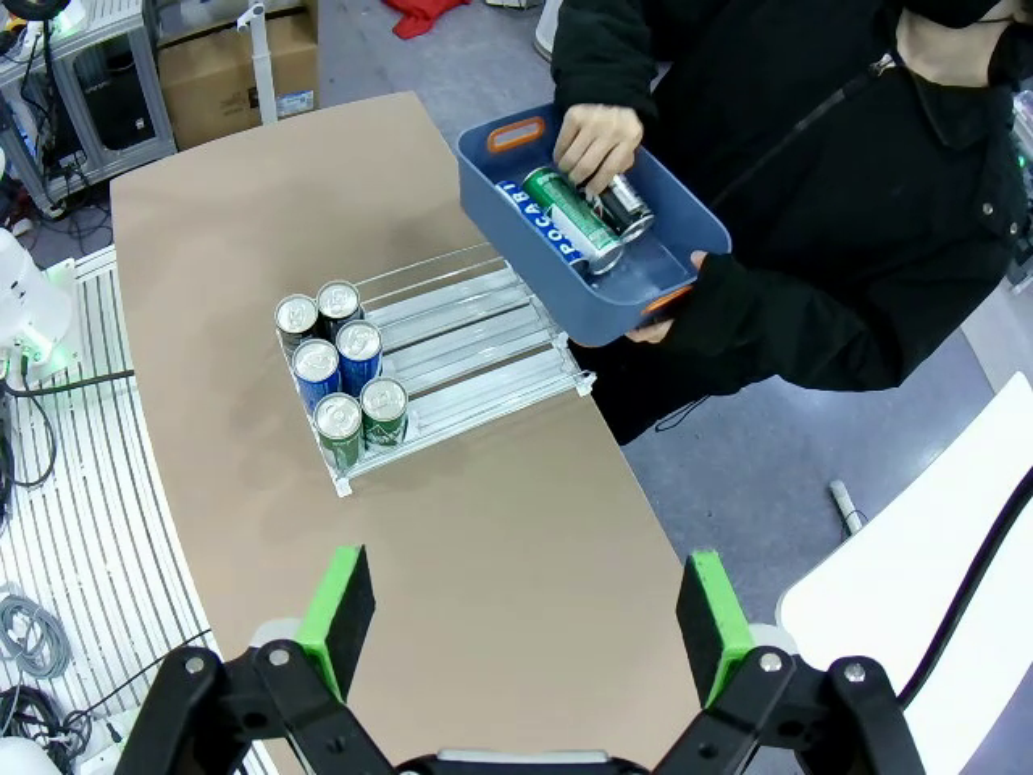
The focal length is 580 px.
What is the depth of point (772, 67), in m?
0.540
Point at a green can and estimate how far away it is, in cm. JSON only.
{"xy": [546, 186], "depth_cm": 60.7}
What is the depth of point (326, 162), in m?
0.892
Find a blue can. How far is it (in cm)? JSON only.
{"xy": [360, 346], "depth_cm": 63.2}
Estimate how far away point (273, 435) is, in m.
0.715
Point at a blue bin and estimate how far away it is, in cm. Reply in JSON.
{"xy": [598, 310], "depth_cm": 55.8}
